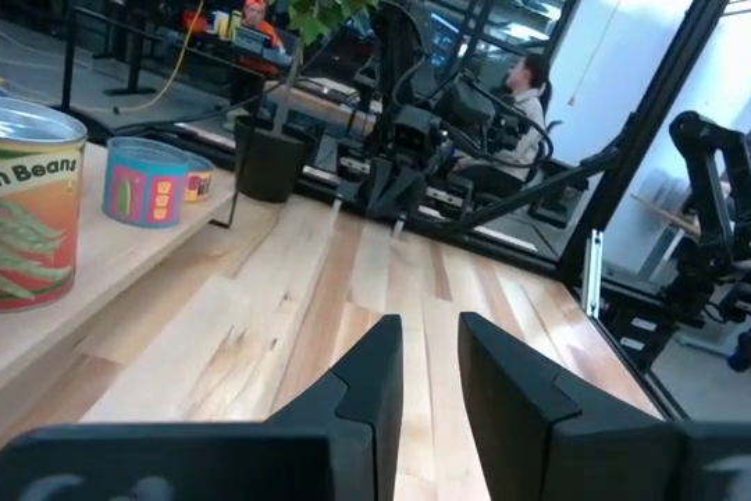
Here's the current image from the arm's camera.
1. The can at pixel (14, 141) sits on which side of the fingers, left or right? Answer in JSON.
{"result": "left"}
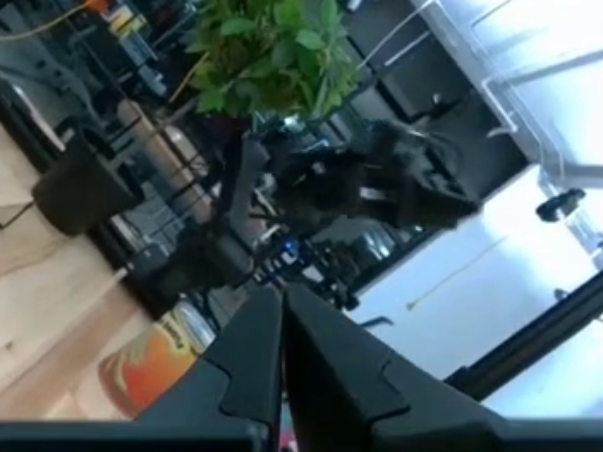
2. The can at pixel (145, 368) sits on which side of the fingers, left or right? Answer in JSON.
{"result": "left"}
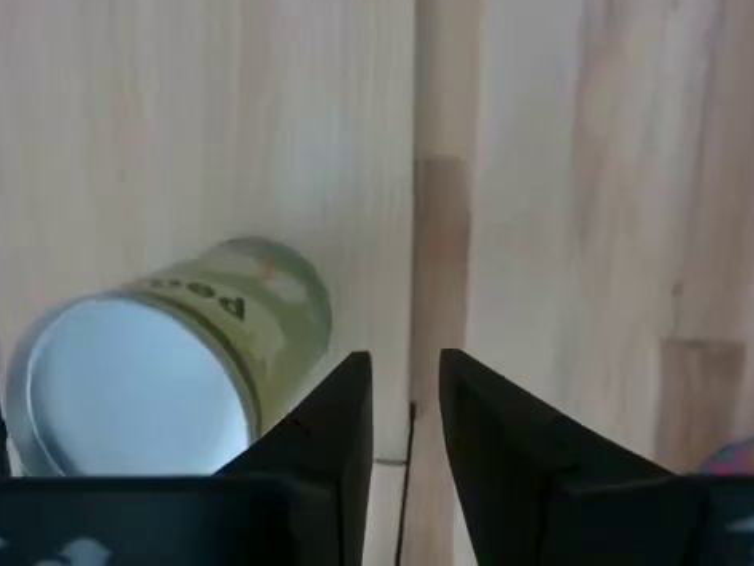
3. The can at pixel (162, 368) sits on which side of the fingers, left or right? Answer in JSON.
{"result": "left"}
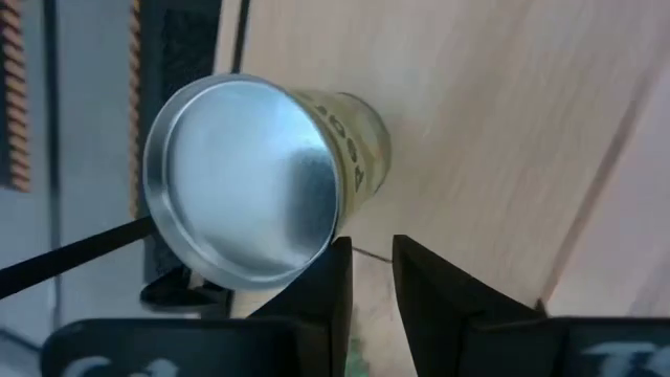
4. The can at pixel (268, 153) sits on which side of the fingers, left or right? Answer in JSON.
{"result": "left"}
